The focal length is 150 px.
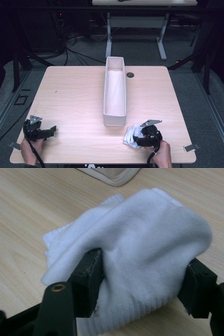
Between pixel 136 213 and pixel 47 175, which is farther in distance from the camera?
pixel 47 175

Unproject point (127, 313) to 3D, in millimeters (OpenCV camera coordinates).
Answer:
(9, 35, 86)

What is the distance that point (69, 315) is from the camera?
0.172 ft

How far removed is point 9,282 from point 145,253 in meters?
0.122

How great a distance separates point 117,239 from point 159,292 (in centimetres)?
3.8

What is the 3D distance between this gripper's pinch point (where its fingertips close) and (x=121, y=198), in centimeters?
6.4

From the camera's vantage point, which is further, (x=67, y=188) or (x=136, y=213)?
(x=67, y=188)

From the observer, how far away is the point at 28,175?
0.171m

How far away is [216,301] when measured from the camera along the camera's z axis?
6.2 cm

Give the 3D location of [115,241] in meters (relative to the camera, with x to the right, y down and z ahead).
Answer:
(0.002, -0.006, 0.091)

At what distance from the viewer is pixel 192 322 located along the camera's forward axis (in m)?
0.103

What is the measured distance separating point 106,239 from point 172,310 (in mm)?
71

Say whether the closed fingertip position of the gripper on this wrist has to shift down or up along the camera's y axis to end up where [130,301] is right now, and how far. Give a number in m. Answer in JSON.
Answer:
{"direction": "down", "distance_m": 0.021}

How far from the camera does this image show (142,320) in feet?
0.359

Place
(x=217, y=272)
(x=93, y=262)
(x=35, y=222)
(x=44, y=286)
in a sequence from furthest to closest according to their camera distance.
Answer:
(x=35, y=222), (x=44, y=286), (x=217, y=272), (x=93, y=262)

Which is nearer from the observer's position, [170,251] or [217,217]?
[170,251]

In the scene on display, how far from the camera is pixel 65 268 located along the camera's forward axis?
94 mm

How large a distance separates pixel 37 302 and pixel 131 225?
3.90 inches

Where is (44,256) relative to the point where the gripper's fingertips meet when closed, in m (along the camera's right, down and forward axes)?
(-0.077, -0.002, 0.027)

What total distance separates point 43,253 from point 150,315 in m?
0.104

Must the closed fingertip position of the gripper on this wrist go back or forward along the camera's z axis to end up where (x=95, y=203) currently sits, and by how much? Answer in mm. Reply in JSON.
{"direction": "forward", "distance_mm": 35}

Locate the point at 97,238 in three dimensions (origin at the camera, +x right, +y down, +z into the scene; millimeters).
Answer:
(-9, -8, 90)

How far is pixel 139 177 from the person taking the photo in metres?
0.147

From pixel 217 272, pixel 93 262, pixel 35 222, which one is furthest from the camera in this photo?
pixel 35 222

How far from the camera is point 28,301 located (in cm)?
12.9

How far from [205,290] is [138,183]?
0.383ft

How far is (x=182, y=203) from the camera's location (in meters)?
0.131
